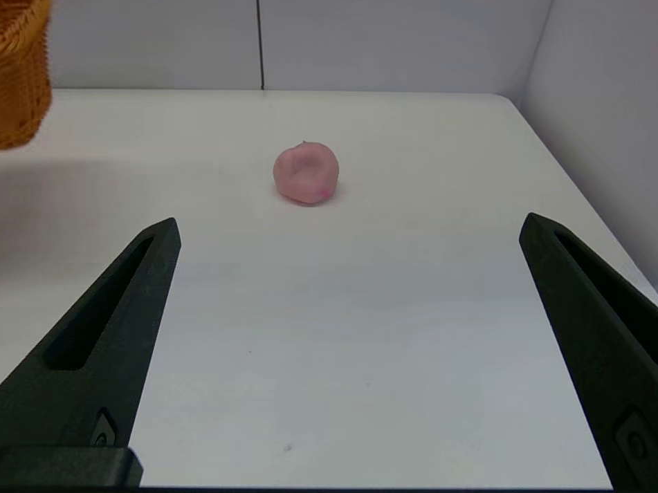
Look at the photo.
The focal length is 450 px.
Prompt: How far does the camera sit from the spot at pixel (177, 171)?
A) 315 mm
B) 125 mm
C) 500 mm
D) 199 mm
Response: C

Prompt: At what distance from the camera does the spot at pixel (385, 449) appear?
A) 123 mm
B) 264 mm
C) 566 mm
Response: B

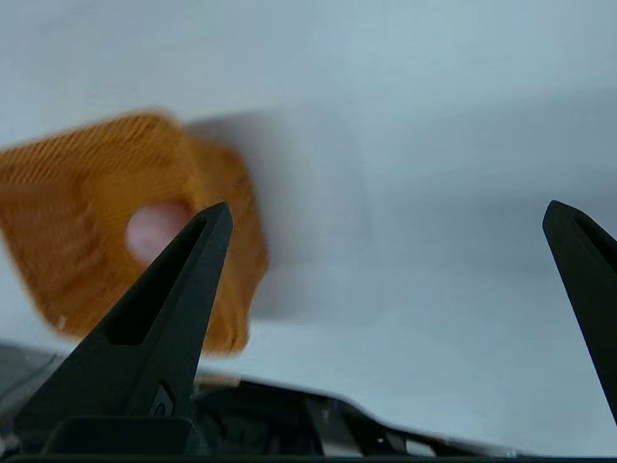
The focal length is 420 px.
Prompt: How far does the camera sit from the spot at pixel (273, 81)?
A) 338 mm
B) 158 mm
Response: A

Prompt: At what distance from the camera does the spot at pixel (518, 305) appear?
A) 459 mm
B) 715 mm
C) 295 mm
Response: C

